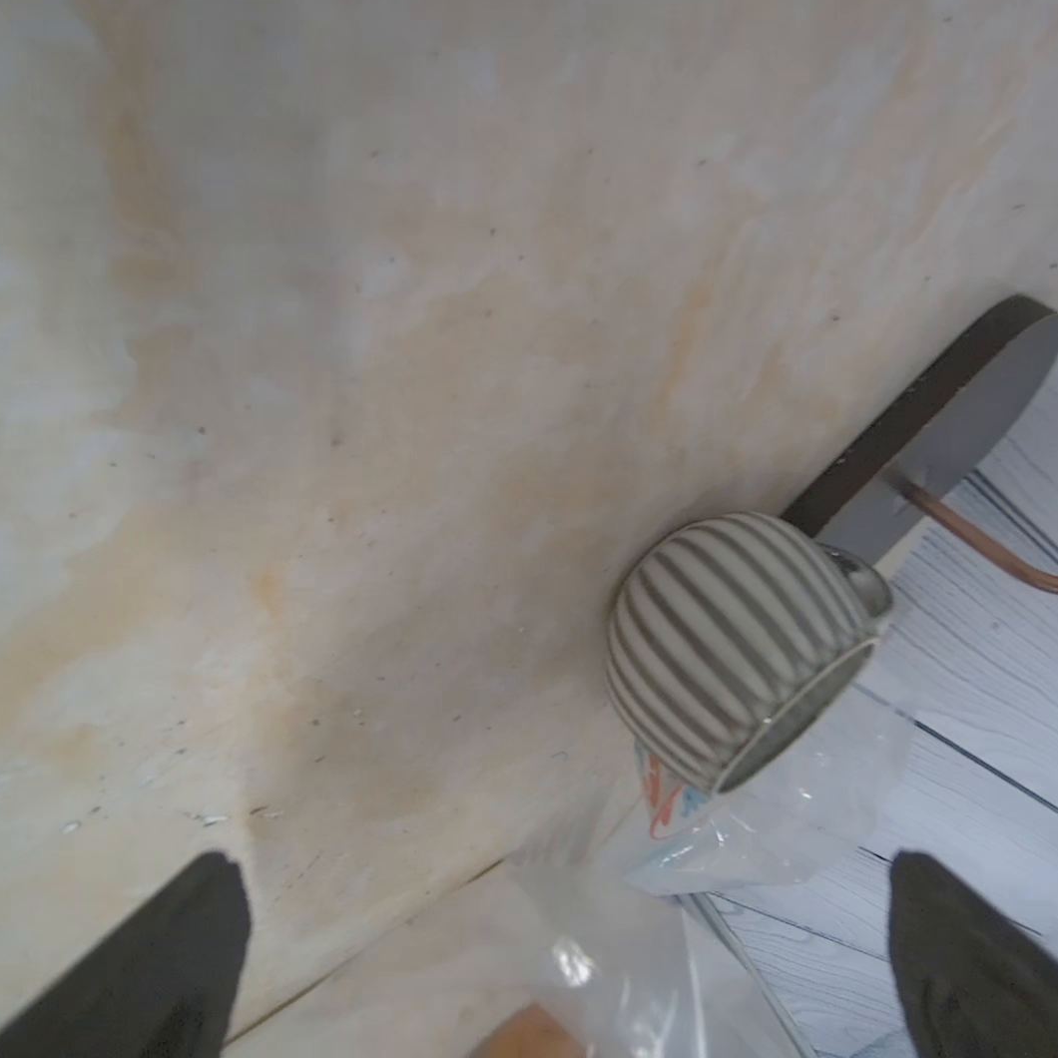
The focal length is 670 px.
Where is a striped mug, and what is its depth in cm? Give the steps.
Location: (752, 615)
Edges: (636, 737), (816, 544)
Span in the image = sqrt((816 - 636)**2 + (737 - 544)**2) = 264 px
Actual span ~ 9.6 cm
Distance from the camera = focal length * actual span / span in the image = 670 * 9.6 / 264 = 24.4 cm
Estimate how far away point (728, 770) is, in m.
0.232
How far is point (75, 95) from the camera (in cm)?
9.0
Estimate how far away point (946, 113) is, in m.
0.204
